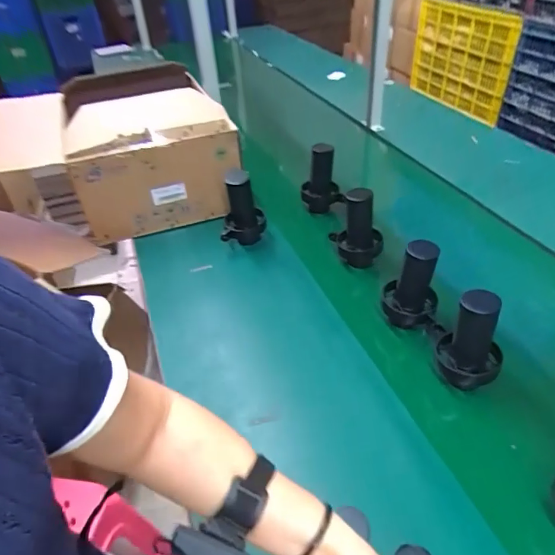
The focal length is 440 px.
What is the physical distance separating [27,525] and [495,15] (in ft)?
8.095

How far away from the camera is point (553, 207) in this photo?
56.90 inches

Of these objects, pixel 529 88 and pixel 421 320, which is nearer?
pixel 421 320

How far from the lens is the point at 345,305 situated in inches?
38.09

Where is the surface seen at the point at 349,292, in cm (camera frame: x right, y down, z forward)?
(16.0, 3.7, 97.5)

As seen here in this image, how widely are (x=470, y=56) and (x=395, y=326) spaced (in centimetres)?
187.5

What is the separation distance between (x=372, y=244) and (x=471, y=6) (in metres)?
1.886

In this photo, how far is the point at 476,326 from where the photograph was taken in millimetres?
628

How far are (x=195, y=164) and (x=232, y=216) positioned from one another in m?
0.151

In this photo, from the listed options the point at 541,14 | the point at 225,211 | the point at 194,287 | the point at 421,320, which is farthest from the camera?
the point at 541,14

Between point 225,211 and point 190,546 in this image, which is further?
point 225,211

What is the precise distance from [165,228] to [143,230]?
0.171 ft

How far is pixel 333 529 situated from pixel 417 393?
0.506m

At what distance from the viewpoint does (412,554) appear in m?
0.498

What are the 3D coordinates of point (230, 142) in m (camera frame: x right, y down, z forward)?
(-0.111, -0.313, 1.058)

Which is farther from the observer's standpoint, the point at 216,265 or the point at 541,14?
the point at 541,14

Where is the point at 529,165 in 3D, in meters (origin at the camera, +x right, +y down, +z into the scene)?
(0.794, -0.347, 1.423)

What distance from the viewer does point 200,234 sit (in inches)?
42.55

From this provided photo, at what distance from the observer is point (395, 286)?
0.835m

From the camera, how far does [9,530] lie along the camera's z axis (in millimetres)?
181

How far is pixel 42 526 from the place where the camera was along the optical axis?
19.3cm

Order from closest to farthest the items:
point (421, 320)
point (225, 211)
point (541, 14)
point (421, 320)
point (225, 211)
point (541, 14)

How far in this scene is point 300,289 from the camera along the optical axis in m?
0.917
